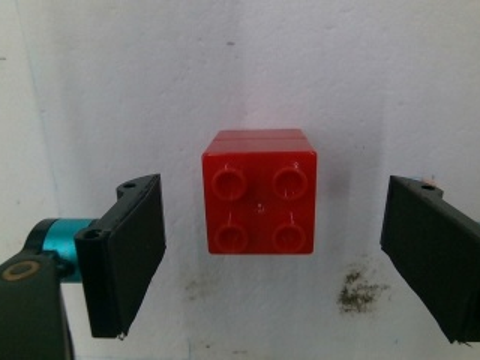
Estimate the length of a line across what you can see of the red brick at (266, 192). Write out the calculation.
Actual size ≈ 3.0 cm
Edge pixels: (204, 192), (315, 192)
Size in pixels = 315 − 204 = 111 px
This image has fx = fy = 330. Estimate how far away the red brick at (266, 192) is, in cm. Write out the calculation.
Distance = focal length × actual size ÷ size in pixels = 330 × 3.0 ÷ 111 = 8.9 cm
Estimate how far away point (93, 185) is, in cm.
13.7
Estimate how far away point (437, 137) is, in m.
0.124
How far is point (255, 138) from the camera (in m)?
0.108
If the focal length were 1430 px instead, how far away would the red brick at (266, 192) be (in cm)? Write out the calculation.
Distance = focal length × actual size ÷ size in pixels = 1430 × 3.0 ÷ 111 = 38.6 cm
